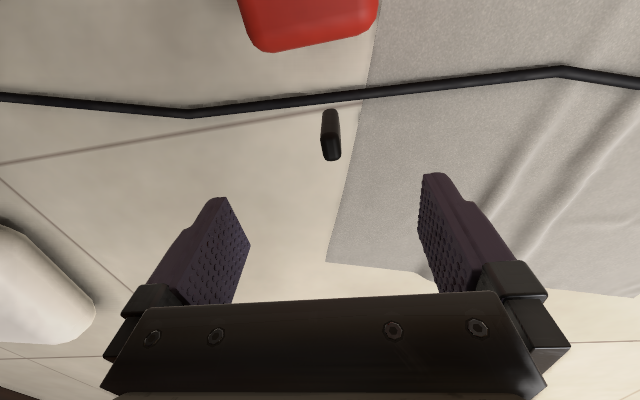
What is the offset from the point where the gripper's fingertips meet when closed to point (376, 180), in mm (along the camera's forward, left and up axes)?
(175, -67, 31)

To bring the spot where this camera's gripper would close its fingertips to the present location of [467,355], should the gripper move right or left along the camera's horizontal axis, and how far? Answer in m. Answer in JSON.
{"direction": "right", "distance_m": 0.027}

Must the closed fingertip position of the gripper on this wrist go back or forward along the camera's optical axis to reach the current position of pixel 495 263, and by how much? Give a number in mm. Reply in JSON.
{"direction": "back", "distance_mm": 60}

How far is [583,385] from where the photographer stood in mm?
718

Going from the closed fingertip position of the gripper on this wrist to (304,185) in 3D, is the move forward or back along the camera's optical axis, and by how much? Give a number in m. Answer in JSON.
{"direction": "forward", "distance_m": 0.185}

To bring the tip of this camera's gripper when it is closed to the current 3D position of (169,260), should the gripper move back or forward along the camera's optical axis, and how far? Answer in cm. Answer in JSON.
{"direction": "back", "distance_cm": 3.6}

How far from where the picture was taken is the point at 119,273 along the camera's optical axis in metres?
0.46

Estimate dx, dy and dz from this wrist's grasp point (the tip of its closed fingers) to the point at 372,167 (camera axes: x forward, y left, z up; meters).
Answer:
(0.163, -0.059, 0.046)

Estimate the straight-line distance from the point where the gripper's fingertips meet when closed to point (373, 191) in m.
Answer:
0.20

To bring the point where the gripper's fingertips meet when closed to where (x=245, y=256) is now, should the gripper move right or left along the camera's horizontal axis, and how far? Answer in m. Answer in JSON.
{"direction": "left", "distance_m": 0.044}

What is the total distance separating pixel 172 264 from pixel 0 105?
358mm

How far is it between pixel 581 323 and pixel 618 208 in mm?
333

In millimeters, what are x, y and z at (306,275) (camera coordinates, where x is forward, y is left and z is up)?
(437, 24, -132)

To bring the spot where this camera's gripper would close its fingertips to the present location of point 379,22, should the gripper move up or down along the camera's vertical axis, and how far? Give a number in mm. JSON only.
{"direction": "up", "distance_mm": 155}

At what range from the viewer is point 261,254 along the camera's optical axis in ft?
1.33

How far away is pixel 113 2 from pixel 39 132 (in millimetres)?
189

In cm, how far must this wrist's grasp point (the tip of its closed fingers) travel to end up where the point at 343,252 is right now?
27.5

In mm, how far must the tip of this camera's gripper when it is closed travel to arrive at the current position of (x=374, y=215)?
222

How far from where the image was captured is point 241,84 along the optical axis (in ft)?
0.80

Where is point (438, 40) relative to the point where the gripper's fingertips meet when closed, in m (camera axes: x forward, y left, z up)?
(0.082, -0.099, 0.144)
